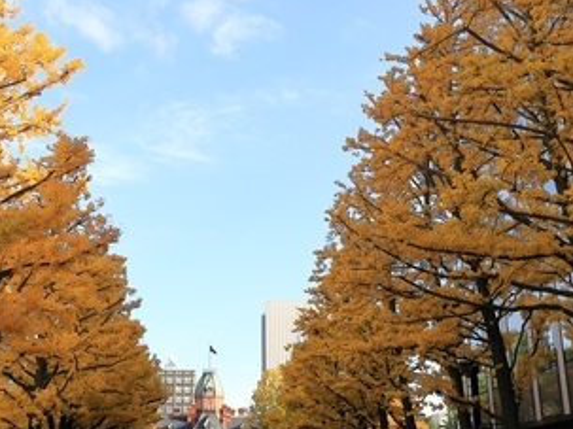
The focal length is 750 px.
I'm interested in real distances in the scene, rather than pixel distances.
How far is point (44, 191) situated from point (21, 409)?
1227 cm

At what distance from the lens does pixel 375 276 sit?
16039mm

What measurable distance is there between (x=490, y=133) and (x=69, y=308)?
9.24 meters

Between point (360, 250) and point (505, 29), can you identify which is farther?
point (360, 250)

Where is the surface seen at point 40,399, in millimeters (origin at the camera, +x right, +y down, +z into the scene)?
(-7081, 5341, 20942)

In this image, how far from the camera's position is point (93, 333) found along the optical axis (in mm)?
22602

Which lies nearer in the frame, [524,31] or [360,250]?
[524,31]

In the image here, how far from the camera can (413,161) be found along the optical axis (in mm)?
15565

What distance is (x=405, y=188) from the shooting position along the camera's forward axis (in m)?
19.8

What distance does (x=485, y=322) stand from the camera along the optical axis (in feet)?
61.1

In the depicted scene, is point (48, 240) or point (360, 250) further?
point (360, 250)

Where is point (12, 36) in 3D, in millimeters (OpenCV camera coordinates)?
(-4620, -2989, 12361)

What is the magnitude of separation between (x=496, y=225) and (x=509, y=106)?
16.4 feet

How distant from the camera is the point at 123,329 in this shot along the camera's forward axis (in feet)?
80.0

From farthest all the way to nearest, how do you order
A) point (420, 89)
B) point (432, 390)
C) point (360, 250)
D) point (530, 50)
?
point (432, 390) → point (360, 250) → point (420, 89) → point (530, 50)

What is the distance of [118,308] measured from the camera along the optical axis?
29787 millimetres

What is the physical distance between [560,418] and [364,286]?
57.6ft

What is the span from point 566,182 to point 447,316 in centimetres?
343

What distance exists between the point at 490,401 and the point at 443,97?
2955 cm

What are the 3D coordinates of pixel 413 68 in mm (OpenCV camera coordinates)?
(2203, -2554, 13506)

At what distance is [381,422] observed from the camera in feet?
96.9

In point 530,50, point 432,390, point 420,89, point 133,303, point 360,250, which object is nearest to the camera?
point 530,50

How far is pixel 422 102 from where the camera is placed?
15318 mm
